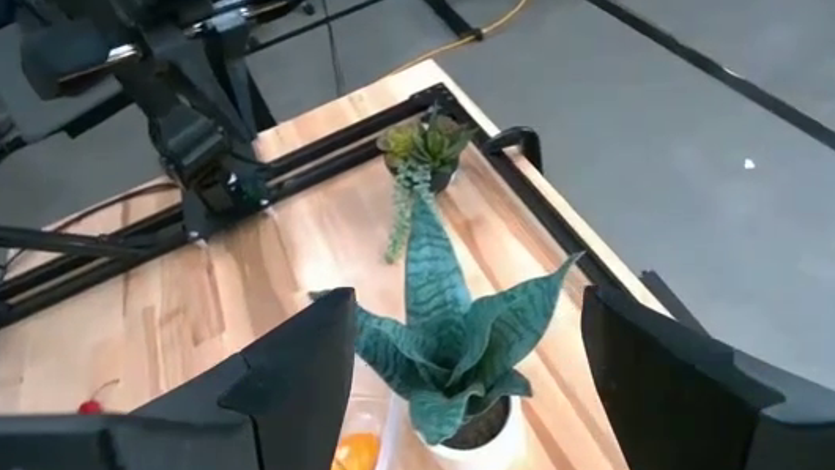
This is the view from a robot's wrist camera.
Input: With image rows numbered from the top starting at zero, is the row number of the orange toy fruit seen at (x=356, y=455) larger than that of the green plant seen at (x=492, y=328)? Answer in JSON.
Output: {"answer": "yes"}
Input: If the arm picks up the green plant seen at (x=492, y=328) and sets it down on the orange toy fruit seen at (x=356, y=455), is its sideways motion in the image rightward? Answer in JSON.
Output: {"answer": "no"}
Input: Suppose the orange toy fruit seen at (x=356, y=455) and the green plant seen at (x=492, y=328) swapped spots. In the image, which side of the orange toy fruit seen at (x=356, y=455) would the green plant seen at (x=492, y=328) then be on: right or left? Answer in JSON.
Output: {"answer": "left"}
